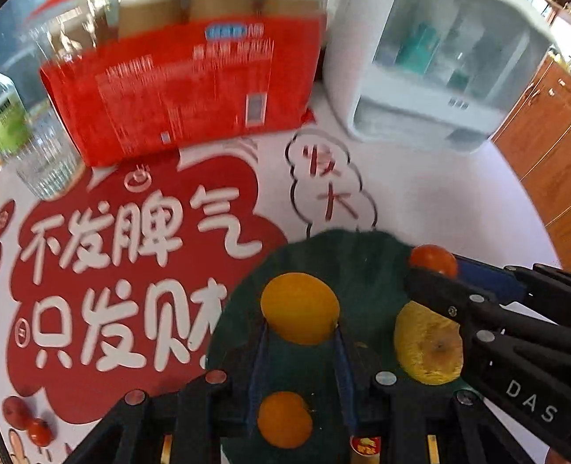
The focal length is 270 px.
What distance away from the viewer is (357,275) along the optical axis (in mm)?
218

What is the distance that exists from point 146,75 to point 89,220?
15.6 centimetres

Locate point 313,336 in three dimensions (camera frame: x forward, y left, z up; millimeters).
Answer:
(108, -12, -44)

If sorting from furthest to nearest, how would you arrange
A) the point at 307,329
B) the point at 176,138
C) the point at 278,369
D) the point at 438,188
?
the point at 438,188
the point at 176,138
the point at 278,369
the point at 307,329

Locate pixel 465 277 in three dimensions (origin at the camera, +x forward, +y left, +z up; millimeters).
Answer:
(128, -103, -24)

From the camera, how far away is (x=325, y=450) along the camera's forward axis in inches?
5.83

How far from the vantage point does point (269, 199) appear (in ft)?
0.872

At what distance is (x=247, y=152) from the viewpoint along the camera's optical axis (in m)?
0.297

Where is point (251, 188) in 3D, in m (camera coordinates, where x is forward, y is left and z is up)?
(0.271, 0.035, 0.045)

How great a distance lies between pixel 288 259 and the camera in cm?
20.7

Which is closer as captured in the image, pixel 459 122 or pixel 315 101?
pixel 459 122

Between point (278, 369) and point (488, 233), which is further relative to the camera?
point (488, 233)

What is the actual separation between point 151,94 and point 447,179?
1.214 feet

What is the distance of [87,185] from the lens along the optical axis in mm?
254

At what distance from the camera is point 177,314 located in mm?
199

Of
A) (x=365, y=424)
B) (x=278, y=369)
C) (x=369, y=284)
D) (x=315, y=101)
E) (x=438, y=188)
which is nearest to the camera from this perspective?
(x=365, y=424)

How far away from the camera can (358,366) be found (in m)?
0.080

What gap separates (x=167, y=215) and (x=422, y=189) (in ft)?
0.954

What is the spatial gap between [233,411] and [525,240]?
0.449m

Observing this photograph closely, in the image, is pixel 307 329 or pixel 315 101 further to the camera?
pixel 315 101

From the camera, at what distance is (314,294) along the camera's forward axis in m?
0.111

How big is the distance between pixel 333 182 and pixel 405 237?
9.5 centimetres

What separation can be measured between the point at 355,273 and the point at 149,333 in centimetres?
17.8
